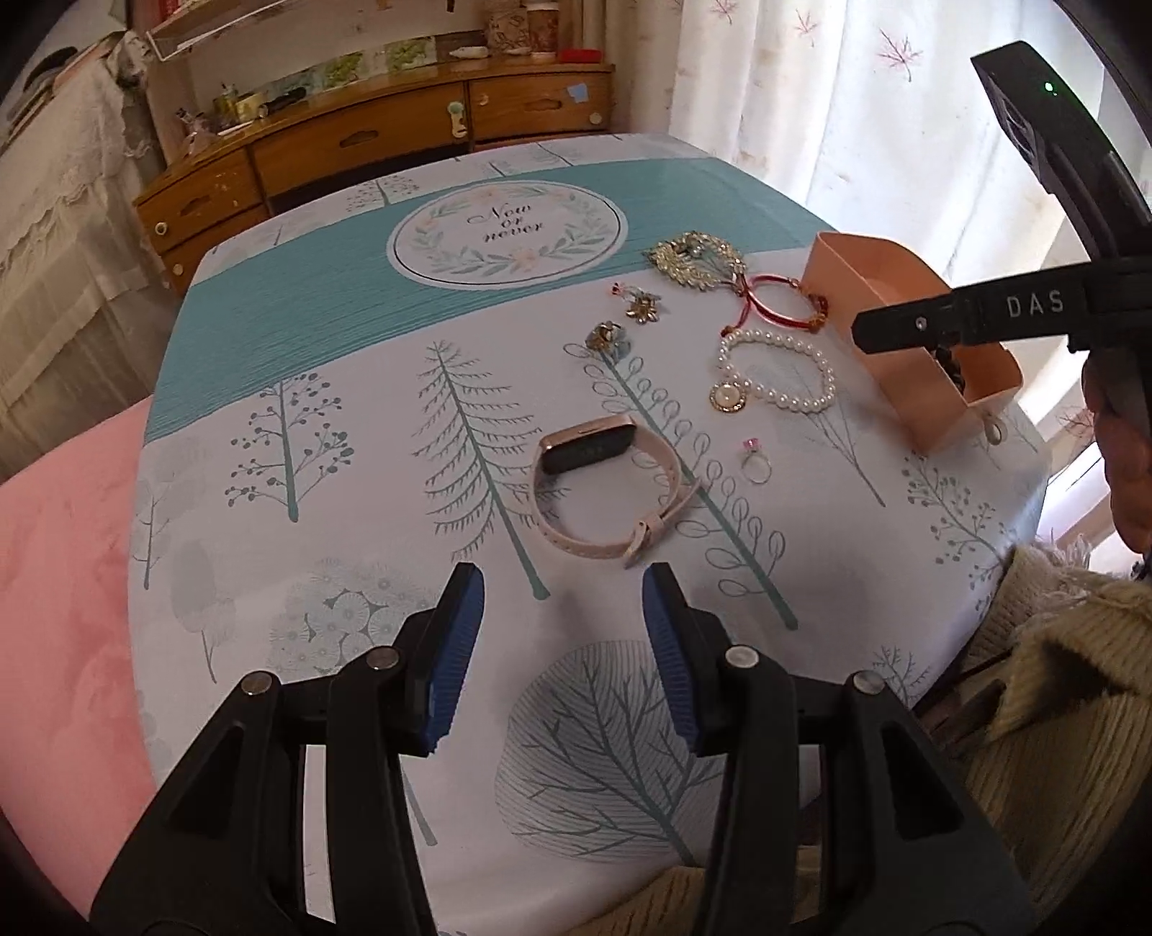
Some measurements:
Input: If the screen darkens row by row starting at the top, which of the smartwatch or the wooden dresser goes dark first?
Output: the wooden dresser
Input: Ranked by vertical place in the image, with rank 1 nearest the top edge, which of the wooden dresser or the smartwatch has the lower-numbered rank?
Output: the wooden dresser
Input: If a card slides sideways across the lens and the wooden dresser is still visible after the smartwatch is hidden, which side did the card come from, right or left?
Output: right
Input: Starting at the wooden dresser in the picture, which direction, right or left, leads horizontally to the smartwatch?
Output: right
